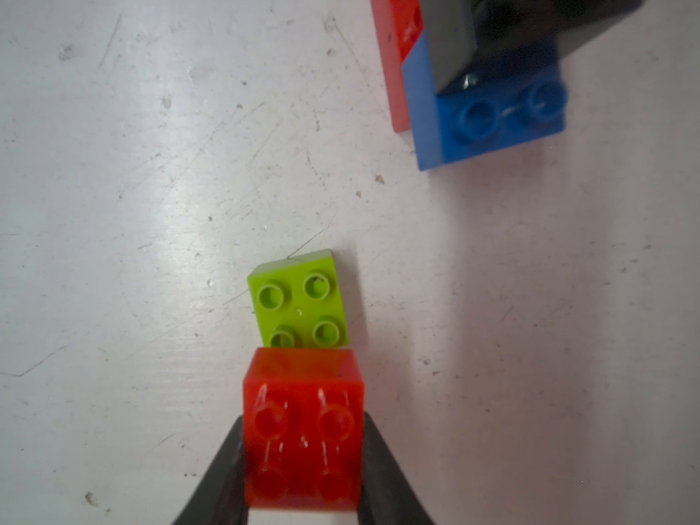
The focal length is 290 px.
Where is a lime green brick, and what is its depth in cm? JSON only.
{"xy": [295, 290], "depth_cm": 11.4}
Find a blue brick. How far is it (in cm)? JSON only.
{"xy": [508, 112], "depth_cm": 7.7}
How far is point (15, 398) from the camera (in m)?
0.142
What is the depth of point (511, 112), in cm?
7.7
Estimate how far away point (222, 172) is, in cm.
12.1
